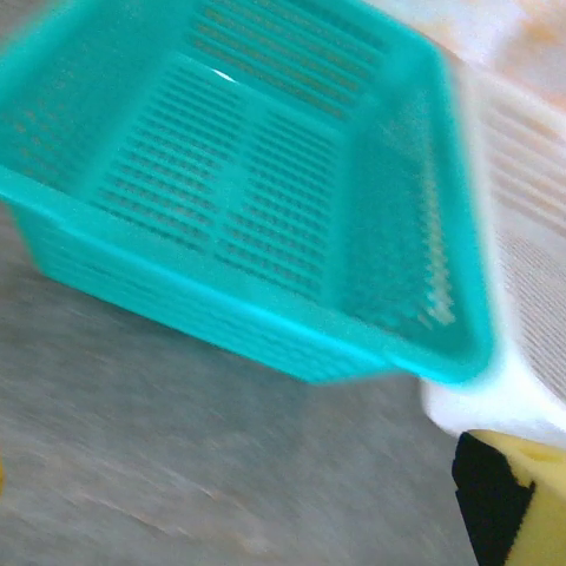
How much approach distance remains between the fingertips and the green basket at pixel <235, 199>? Tell me briefly. Answer: 279 millimeters.
Does the ray from the fingers go within 11 millimeters of the green basket at pixel <235, 199>? Answer yes or no. Answer: no
